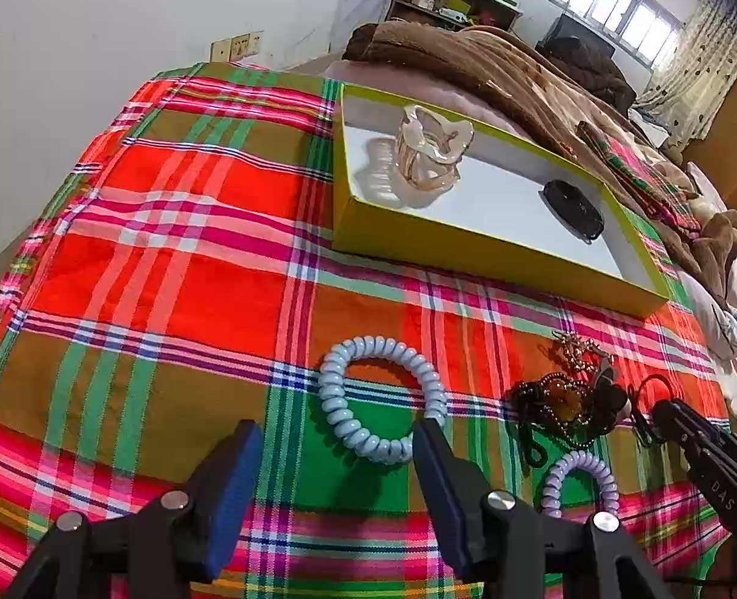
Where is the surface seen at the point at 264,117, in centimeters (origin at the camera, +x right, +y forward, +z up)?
(-7.2, 23.8, 13.3)

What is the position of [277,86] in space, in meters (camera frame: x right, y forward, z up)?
(-0.073, 0.275, 0.183)

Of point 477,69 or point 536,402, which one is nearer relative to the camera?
point 536,402

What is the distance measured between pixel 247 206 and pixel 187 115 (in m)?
0.114

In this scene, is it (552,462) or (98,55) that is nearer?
(552,462)

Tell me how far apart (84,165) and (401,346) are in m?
0.215

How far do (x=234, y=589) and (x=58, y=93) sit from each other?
2.853 feet

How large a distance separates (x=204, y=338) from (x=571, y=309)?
0.217 metres

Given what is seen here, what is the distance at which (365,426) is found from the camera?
0.135m

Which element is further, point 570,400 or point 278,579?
point 570,400

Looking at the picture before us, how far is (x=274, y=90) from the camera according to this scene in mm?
270

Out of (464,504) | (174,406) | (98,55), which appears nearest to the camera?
(464,504)

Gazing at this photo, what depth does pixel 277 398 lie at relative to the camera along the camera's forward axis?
13.0 centimetres

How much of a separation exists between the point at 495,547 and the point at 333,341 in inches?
4.14

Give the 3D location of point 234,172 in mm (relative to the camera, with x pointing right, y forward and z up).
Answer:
(-74, 193, 73)

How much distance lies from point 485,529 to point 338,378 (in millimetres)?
82

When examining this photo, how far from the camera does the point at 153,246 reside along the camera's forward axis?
0.146 meters

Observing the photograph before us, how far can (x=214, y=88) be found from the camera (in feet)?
0.820

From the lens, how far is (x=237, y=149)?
0.207m

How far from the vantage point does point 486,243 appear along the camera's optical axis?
18.0cm

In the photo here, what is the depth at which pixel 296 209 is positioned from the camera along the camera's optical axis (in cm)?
19.2

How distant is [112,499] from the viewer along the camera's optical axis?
0.089 metres

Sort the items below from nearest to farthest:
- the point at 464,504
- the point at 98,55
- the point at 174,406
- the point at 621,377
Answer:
the point at 464,504, the point at 174,406, the point at 621,377, the point at 98,55
